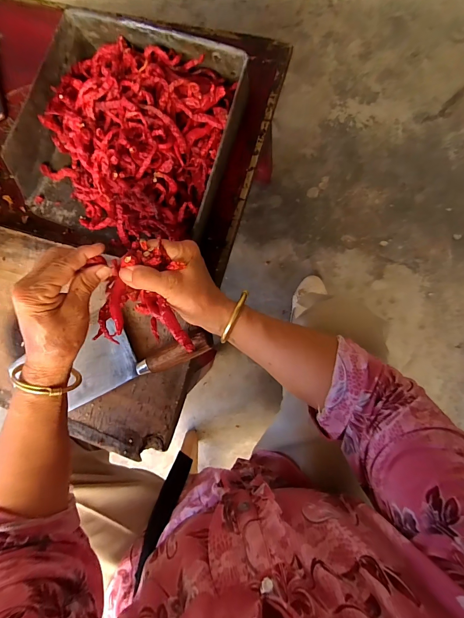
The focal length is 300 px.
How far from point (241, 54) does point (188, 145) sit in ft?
0.381

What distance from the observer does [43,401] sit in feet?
0.934

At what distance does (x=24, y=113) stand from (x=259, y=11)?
76.5 centimetres

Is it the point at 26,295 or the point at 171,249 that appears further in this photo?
the point at 171,249

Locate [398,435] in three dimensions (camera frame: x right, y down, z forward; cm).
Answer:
(14.2, 10.7, 26.7)

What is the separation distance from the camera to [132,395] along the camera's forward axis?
0.400 meters

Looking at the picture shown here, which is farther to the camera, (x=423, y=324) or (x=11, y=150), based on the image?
(x=423, y=324)

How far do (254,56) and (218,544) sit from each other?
0.558 m

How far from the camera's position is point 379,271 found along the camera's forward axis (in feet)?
2.482

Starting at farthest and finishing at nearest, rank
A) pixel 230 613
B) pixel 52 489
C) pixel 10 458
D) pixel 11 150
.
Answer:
1. pixel 11 150
2. pixel 52 489
3. pixel 10 458
4. pixel 230 613

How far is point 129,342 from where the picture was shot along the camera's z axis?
389mm

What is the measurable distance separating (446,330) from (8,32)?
3.442 feet

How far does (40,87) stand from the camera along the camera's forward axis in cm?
36.8

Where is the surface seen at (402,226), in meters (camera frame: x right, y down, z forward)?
(0.423, -0.208, 0.742)

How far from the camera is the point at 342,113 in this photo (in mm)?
757

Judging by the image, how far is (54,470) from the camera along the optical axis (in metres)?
0.314

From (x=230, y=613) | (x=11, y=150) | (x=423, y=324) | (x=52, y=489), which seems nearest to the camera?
(x=230, y=613)

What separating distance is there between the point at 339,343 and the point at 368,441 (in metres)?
0.093

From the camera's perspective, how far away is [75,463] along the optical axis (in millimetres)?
454

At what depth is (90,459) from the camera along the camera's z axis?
47.2 centimetres

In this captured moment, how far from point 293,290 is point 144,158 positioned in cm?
52.6

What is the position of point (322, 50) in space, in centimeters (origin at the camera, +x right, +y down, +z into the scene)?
(24.0, -68.8, 75.3)
